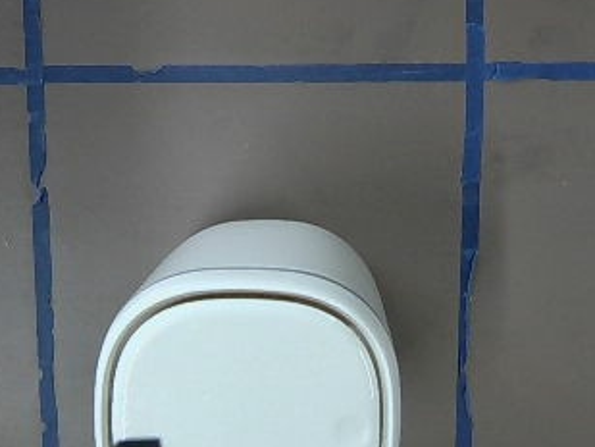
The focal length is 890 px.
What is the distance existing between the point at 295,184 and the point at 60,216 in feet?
0.441

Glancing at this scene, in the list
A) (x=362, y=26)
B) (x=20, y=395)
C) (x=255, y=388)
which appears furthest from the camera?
(x=20, y=395)

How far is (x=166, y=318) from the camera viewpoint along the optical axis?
14.91 inches

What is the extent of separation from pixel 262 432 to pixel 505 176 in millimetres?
204

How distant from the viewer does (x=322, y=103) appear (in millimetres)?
490

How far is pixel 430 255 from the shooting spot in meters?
0.509

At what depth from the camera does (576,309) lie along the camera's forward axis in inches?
20.19

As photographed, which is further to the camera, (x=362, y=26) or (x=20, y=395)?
(x=20, y=395)

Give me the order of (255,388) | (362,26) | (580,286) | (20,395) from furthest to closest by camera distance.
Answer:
(20,395)
(580,286)
(362,26)
(255,388)

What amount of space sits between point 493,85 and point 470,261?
0.331 ft

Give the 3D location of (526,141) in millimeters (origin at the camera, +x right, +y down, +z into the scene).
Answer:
(128, -45, 490)

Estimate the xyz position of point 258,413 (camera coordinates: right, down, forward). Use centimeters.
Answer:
(-1.6, 8.0, 38.8)

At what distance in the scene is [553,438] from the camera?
53.3 centimetres

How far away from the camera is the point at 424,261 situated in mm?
510

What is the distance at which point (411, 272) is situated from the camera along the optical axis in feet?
1.680

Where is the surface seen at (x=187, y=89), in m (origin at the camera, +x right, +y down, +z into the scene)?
(-0.061, -0.074, 0.491)

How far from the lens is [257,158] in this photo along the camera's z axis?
0.499m

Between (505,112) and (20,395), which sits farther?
(20,395)

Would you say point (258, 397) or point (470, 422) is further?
point (470, 422)

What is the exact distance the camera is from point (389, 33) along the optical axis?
1.569 feet

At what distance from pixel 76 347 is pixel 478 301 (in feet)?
0.769

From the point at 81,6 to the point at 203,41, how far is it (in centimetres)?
6.8

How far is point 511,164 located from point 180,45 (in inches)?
7.70
